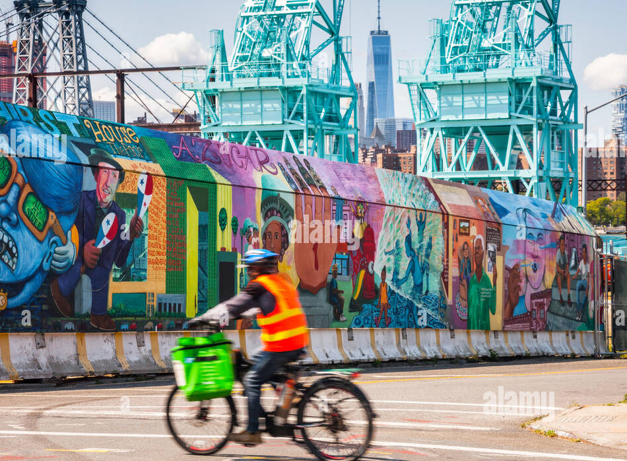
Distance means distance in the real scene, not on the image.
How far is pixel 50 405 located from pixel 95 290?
675cm

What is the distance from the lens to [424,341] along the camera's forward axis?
2625 centimetres

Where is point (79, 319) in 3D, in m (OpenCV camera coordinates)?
(-4.71, 1.79, 19.32)

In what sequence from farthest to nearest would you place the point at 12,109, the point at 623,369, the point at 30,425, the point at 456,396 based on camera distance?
the point at 623,369
the point at 12,109
the point at 456,396
the point at 30,425

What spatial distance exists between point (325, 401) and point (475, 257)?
77.6 ft

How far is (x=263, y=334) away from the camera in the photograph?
8.68 m

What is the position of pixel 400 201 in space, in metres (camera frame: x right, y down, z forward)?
(2.63, -0.86, 28.85)

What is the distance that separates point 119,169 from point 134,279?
2359 mm

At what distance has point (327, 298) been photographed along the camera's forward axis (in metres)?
25.8

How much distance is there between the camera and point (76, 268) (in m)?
19.4

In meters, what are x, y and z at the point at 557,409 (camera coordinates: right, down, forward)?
(3.59, 2.63, 13.98)

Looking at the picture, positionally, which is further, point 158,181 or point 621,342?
point 621,342

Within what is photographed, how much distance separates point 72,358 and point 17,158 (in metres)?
4.10

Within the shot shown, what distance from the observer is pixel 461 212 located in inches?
1231

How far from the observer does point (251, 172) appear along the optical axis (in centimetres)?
2418

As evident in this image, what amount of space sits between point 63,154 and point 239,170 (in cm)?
545

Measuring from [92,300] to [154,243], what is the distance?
2.16 m

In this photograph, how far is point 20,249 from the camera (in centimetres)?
1834

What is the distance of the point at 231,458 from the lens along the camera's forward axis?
8.89 meters

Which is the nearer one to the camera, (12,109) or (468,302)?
(12,109)

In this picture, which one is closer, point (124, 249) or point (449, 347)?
point (124, 249)

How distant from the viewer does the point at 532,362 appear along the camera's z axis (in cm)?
2712

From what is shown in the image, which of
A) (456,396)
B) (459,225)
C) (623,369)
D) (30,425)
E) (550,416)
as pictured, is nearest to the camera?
(30,425)
